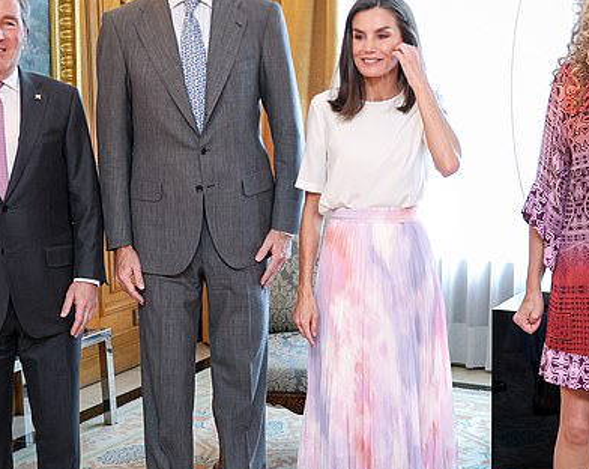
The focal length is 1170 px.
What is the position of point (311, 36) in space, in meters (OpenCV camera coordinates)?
(0.08, -0.92, 5.46)

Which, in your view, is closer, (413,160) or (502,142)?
(413,160)

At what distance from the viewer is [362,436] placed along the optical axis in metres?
3.15

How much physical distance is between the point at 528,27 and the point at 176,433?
271 centimetres

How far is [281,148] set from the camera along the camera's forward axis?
321 cm

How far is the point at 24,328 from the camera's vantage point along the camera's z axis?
3.08 meters

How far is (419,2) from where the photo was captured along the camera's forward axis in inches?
209

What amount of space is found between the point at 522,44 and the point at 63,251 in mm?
2700

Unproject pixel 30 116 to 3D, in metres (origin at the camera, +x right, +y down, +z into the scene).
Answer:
(-0.69, -0.31, 3.08)

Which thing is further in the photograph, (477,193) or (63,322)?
(477,193)

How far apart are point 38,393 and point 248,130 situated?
2.97ft

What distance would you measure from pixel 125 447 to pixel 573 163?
2258 mm

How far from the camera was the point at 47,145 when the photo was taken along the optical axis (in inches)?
122

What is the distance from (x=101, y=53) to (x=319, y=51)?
2.40m

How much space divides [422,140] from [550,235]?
431 millimetres

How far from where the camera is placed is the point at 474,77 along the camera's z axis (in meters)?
5.26

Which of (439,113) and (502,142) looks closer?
(439,113)

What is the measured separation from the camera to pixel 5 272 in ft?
10.0

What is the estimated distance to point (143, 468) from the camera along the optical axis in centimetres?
421

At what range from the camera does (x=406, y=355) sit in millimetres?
3145

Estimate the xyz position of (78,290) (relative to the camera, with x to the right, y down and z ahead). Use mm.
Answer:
(-574, 150, 3127)
